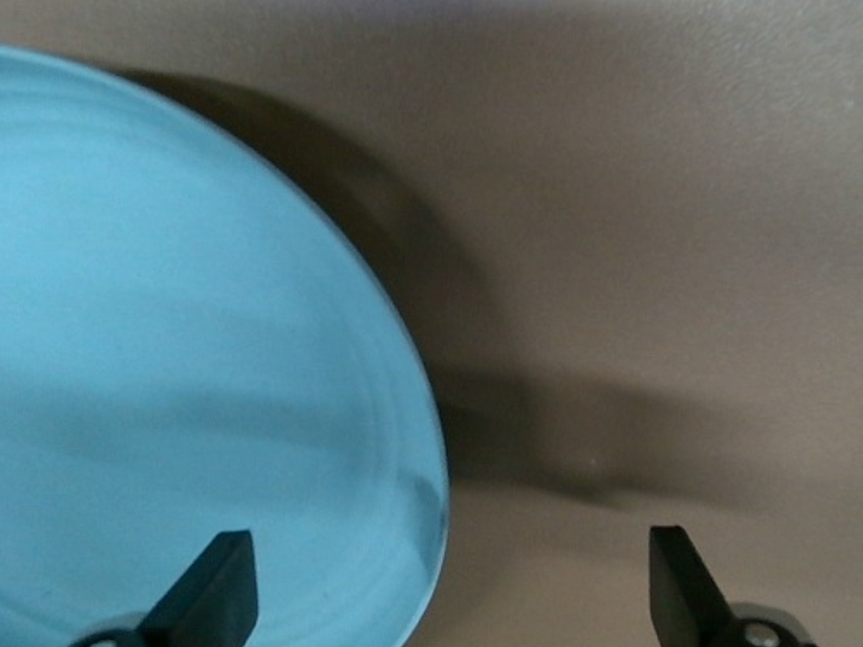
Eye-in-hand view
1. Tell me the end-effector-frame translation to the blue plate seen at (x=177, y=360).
left by 7.6 cm, up by 3.9 cm and forward by 2.2 cm
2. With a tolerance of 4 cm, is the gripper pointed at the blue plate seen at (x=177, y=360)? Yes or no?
no
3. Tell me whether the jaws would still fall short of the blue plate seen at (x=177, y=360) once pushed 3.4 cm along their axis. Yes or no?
no
